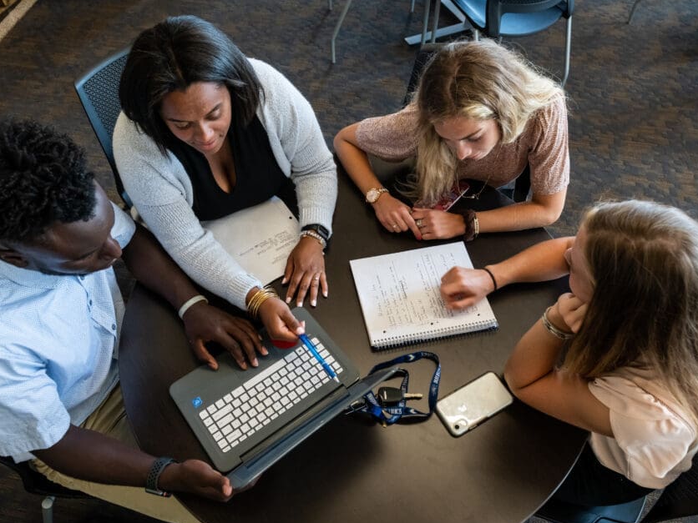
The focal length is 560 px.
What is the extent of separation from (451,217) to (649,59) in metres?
2.36

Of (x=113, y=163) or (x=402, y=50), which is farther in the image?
(x=402, y=50)

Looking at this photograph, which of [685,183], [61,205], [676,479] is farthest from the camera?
[685,183]

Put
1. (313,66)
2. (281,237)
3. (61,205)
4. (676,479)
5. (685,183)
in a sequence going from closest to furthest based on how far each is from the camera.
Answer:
1. (61,205)
2. (676,479)
3. (281,237)
4. (685,183)
5. (313,66)

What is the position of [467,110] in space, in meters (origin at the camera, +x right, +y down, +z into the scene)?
(0.26, -0.33, 1.20)

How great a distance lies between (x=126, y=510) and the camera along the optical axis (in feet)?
5.47

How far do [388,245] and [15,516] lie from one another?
1.42m

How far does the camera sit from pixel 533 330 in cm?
107

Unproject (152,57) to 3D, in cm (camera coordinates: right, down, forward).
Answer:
(-38, -40, 107)

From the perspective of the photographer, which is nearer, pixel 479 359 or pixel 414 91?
pixel 479 359

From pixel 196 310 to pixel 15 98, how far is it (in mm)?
2309

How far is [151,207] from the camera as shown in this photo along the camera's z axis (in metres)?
1.28

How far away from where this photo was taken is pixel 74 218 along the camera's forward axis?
3.07 feet

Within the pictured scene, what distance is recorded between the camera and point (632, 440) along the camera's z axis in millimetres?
959

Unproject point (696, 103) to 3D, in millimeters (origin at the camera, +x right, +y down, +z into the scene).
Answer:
(1758, -802, 2808)

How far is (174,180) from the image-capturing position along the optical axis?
1.28m

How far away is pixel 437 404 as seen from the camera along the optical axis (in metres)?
1.09

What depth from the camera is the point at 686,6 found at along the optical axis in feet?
10.7

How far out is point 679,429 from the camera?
934mm

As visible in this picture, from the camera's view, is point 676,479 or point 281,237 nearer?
point 676,479

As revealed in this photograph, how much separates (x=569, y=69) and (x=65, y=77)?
265cm

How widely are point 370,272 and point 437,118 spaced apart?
1.25ft

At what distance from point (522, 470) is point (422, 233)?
57 centimetres
